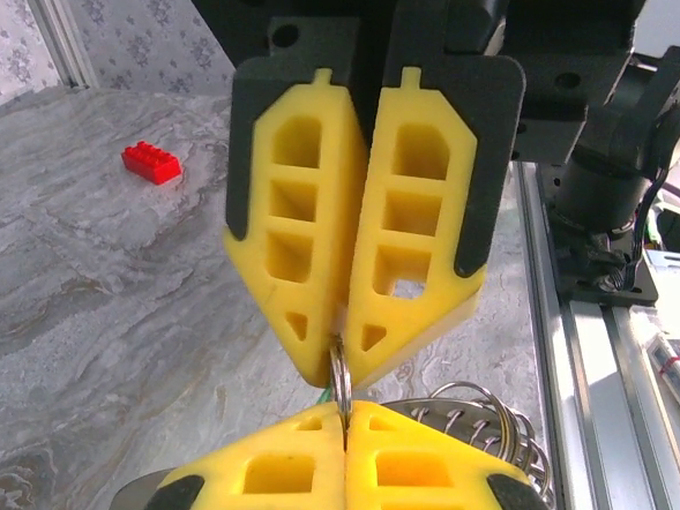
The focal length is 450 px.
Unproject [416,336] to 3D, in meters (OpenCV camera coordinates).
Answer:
(0.015, 0.016, 0.088)

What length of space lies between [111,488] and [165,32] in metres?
0.690

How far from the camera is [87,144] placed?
55.8 centimetres

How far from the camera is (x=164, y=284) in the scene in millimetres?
366

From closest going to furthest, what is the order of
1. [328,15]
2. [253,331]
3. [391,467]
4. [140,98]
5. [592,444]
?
1. [391,467]
2. [328,15]
3. [592,444]
4. [253,331]
5. [140,98]

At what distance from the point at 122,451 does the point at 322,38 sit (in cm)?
26.2

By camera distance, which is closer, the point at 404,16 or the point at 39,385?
the point at 404,16

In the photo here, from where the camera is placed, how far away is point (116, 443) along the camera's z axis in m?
0.265

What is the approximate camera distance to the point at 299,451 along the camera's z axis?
0.071 meters

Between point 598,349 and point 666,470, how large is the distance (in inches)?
3.26

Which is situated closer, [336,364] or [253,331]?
[336,364]

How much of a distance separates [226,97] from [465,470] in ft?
2.204

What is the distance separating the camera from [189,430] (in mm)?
270

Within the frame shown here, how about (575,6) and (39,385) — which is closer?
(575,6)

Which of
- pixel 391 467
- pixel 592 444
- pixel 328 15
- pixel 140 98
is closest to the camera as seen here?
pixel 391 467

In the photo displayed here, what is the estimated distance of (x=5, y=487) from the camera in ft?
0.809

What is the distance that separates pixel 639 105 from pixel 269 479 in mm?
335

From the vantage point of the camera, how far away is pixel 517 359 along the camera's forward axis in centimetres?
30.4

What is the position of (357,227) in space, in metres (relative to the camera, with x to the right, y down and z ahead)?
(0.004, -0.006, 0.104)

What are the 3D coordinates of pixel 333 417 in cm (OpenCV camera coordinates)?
(-0.1, 3.0, 8.3)

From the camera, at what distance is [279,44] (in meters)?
0.098

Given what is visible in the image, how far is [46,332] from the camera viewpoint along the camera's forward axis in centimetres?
33.0

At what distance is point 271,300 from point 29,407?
0.276 metres
